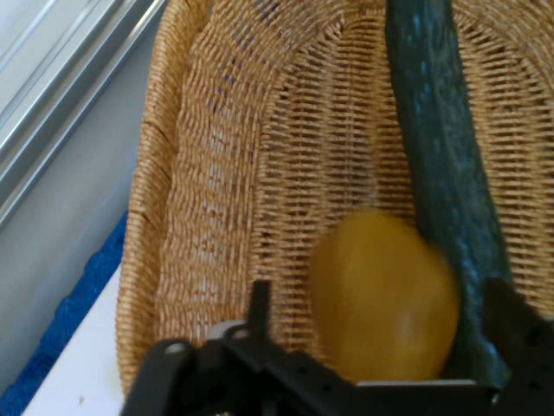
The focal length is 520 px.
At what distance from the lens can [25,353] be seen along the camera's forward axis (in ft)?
1.705

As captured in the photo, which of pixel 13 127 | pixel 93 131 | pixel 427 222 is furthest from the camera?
pixel 93 131

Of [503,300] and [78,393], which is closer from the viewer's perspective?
[503,300]

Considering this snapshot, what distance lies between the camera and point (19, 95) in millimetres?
381

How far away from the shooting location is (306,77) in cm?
31.2

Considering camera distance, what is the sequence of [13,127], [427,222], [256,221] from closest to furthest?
1. [427,222]
2. [256,221]
3. [13,127]

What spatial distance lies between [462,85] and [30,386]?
1.524ft

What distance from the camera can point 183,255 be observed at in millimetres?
253

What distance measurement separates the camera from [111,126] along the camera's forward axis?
45.1 cm

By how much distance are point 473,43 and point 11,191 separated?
13.32 inches

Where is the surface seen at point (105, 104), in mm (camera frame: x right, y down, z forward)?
(-141, -84, 431)

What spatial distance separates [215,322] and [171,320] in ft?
0.085

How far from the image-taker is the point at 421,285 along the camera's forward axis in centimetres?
22.9

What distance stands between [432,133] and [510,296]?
0.111 m

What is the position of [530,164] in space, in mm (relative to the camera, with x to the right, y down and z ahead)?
(140, -24, 294)

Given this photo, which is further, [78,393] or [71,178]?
[71,178]

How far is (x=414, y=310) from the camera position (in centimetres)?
22.4

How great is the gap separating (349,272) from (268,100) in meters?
0.121

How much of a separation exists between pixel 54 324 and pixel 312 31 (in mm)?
373

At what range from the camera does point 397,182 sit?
0.294m

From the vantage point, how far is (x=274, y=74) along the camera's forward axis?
0.307 meters

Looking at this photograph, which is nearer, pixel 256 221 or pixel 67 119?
pixel 256 221

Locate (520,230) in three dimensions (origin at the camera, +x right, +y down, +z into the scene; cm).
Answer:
(13.1, 1.2, 28.5)
